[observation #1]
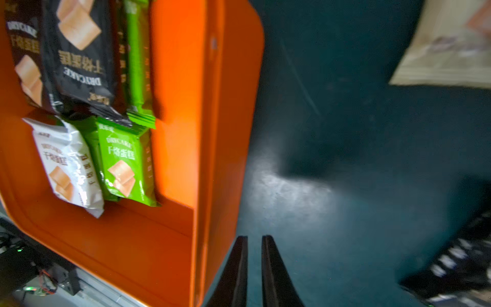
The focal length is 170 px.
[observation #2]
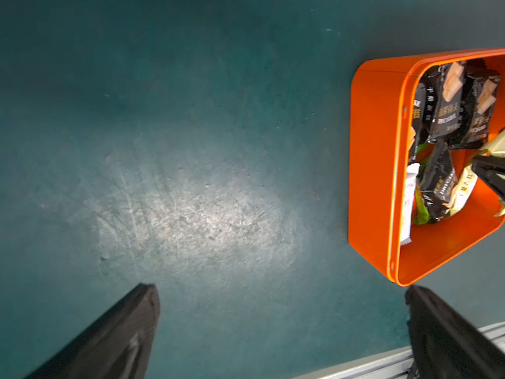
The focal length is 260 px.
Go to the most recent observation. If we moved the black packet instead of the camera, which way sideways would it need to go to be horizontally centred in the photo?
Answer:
left
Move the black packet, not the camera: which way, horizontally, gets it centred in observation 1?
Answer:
right
